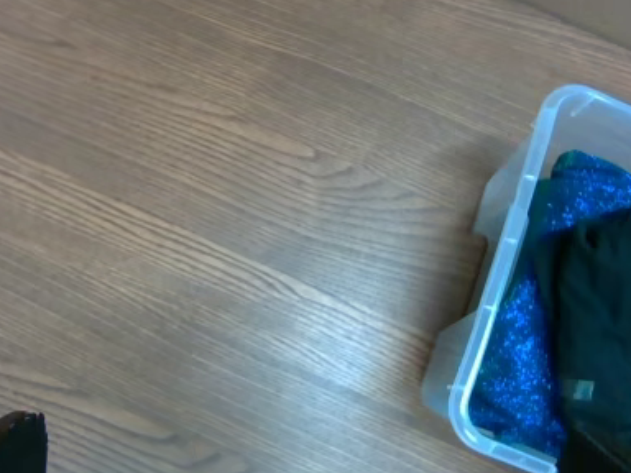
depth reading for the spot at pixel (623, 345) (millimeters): 344
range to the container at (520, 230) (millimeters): 374
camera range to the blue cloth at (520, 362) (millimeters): 367
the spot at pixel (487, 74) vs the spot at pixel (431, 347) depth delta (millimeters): 80
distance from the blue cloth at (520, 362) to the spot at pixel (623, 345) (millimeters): 64
